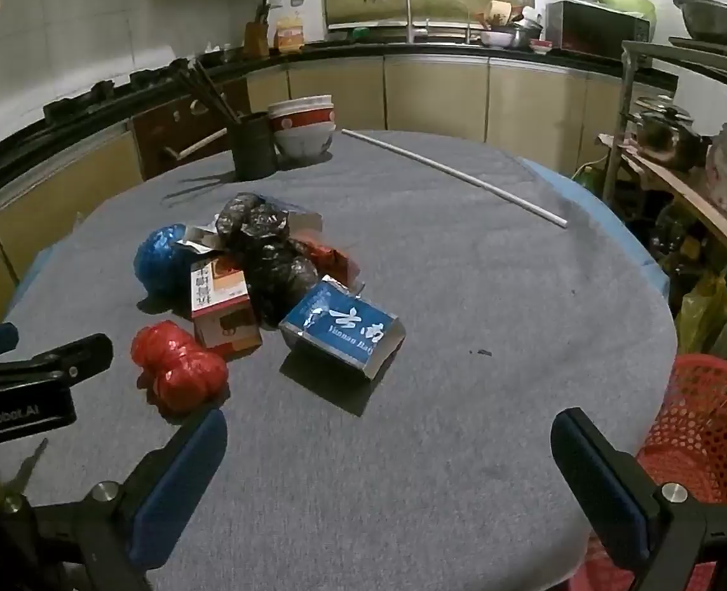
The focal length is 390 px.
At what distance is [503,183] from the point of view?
532 millimetres

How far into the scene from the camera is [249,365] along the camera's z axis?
0.29 metres

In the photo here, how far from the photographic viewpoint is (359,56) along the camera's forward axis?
4.561ft

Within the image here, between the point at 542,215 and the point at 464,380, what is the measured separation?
29.1 centimetres

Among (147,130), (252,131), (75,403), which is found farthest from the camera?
(147,130)

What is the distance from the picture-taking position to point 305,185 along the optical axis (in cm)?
56.4

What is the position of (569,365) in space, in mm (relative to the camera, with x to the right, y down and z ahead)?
(154, 53, 261)

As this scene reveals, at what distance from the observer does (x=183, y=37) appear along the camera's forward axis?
142.3cm

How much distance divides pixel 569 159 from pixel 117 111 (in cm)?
163.7

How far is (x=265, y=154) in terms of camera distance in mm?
600

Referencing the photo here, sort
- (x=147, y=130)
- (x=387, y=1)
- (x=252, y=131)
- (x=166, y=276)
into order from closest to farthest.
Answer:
(x=166, y=276) → (x=252, y=131) → (x=147, y=130) → (x=387, y=1)

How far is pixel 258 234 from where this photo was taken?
12.06 inches

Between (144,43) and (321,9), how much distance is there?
987 millimetres

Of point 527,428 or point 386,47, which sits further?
point 386,47

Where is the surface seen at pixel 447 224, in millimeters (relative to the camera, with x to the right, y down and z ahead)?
(98, -82, 442)

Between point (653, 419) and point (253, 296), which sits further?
point (253, 296)

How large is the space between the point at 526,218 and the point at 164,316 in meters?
0.42

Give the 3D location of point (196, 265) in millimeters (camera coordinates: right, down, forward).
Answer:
(-148, -26, 324)

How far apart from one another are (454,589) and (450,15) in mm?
2189

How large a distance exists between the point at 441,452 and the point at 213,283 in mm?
214

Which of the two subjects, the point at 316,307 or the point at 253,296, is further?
the point at 253,296

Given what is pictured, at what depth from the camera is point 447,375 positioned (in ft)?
0.88

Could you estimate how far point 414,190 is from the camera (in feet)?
1.72
